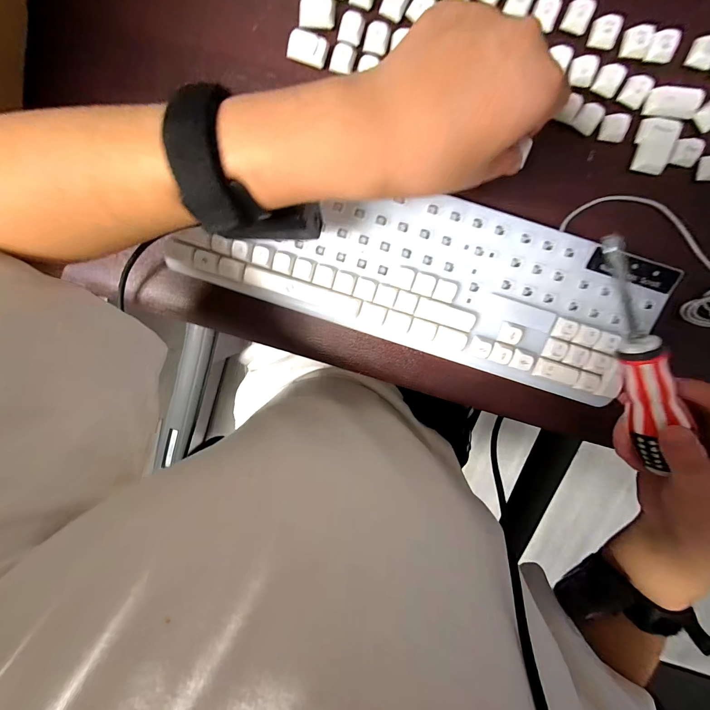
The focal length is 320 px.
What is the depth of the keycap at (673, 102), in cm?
23.8
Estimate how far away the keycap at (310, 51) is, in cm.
25.6
